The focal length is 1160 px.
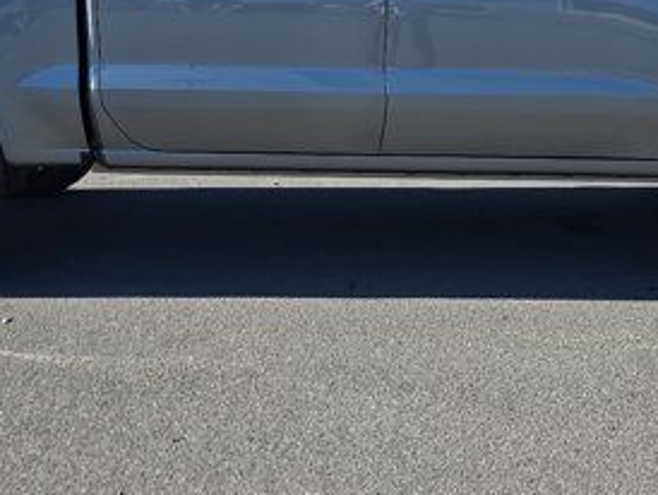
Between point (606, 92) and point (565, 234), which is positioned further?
point (565, 234)

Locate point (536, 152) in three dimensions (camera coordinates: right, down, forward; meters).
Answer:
(0.86, -0.39, 4.77)

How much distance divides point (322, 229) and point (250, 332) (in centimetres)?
156

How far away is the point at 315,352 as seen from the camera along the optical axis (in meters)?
4.30

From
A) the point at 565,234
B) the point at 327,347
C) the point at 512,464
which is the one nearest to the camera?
the point at 512,464

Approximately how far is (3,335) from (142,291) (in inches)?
27.2

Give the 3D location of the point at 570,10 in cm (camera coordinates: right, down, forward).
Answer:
(96, -94, 453)

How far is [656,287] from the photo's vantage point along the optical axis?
198 inches

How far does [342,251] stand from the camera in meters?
5.58

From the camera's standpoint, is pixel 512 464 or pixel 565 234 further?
pixel 565 234

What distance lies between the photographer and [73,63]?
469 cm

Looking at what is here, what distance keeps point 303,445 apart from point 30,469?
2.62ft

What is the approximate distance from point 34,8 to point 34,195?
2197mm

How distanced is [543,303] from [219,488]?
6.48ft

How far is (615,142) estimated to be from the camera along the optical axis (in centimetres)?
472

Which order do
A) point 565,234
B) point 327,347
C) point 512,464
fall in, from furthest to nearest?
point 565,234 → point 327,347 → point 512,464

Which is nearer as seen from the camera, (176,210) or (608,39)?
(608,39)

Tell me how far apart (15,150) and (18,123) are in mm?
119

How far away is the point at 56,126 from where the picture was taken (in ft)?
15.8

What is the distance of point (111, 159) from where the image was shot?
493cm

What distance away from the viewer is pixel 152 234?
5937 millimetres

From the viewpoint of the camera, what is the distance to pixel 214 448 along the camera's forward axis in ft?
11.6

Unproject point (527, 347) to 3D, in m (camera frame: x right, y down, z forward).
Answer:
(0.73, 0.36, 4.33)
